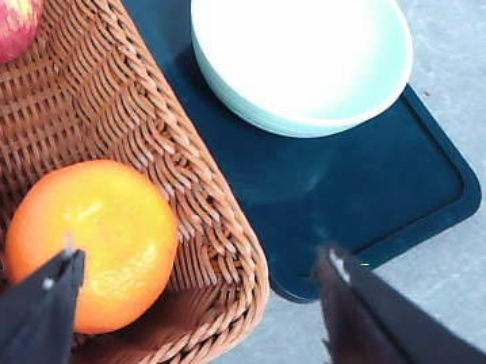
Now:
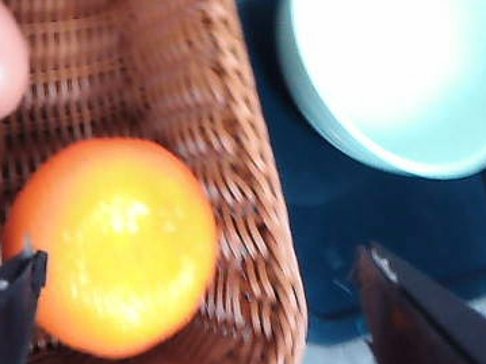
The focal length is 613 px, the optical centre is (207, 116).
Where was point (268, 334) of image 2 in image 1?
[237, 279]
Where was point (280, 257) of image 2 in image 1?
[230, 216]
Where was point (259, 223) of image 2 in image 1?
[207, 197]
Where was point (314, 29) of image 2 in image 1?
[233, 49]
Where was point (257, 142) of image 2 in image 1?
[188, 135]
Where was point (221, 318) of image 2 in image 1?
[202, 286]
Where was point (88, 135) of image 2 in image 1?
hidden
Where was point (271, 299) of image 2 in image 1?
[232, 252]
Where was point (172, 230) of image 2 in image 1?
[129, 214]
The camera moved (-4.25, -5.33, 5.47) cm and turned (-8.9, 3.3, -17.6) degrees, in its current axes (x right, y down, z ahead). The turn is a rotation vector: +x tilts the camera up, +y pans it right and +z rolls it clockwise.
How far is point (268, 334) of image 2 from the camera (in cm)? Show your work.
Same point in image 1: (237, 279)
Lens distortion: small
Without the rotation = (237, 279) rotated by (8.9, -3.3, 17.6) degrees = (167, 178)
Disparity in y = 178 - 334 = -156 px
Pixels from centre = 178 - 116 = 62 px
Depth = (focal length * move down - pixels from centre * move ahead) / disparity = (613 * (-5.33) - 62 * 5.47) / (-156) = (-3267.29 - 339.14) / (-156) = -3606.43 / (-156) = 23.1 cm
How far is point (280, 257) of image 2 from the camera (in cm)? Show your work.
Same point in image 1: (230, 216)
Lens distortion: small
Without the rotation = (230, 216) rotated by (8.9, -3.3, 17.6) degrees = (179, 118)
Disparity in y = 118 - 257 = -139 px
Pixels from centre = 118 - 116 = 2 px
Depth = (focal length * move down - pixels from centre * move ahead) / disparity = (613 * (-5.33) - 2 * 5.47) / (-139) = (-3267.29 - 10.94) / (-139) = -3278.23 / (-139) = 23.6 cm
